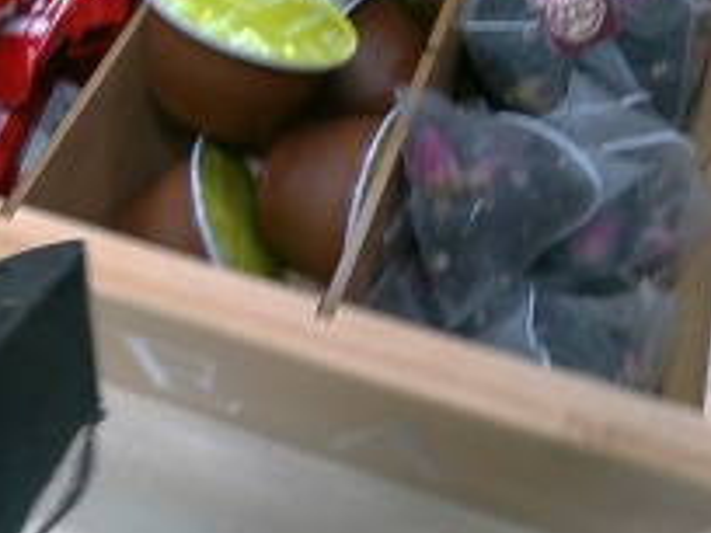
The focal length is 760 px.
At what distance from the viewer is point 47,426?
7.9cm

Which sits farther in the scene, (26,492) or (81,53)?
(81,53)

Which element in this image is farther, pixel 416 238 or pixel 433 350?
pixel 416 238

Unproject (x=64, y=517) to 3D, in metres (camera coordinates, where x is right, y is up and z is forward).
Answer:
(-0.075, -0.064, 0.197)

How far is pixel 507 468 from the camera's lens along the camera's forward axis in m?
0.156

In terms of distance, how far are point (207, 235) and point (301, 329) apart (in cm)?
4.3

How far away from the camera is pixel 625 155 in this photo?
17.3 centimetres

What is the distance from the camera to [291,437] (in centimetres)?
19.4

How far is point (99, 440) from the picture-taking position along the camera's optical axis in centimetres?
20.6

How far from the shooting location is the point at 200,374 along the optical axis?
17.3 centimetres

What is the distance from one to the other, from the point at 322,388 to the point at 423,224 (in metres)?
0.043

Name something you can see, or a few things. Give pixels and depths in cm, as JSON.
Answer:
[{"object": "open wooden box", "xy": [336, 398], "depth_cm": 15.4}]

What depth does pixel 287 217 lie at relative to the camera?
0.604 ft

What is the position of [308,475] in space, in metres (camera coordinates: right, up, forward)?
(-0.012, -0.055, 0.202)

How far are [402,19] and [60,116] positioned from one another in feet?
0.330

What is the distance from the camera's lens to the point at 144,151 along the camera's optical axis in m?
0.197

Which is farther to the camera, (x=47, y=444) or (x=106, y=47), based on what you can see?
(x=106, y=47)

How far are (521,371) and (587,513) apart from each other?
50mm
